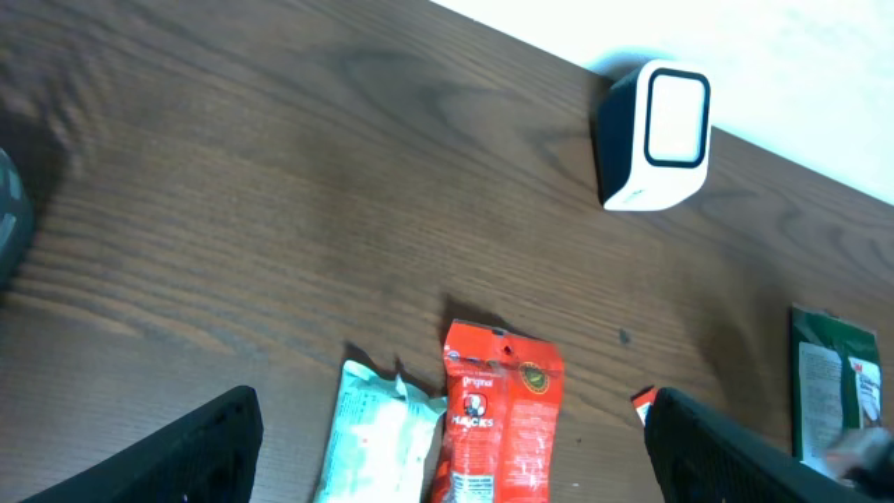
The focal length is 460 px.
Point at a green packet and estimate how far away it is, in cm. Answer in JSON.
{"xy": [386, 411], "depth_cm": 31.8}
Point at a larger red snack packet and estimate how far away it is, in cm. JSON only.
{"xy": [504, 365], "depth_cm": 35.4}
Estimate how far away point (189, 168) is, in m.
0.335
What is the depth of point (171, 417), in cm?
30.1
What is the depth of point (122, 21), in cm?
34.0
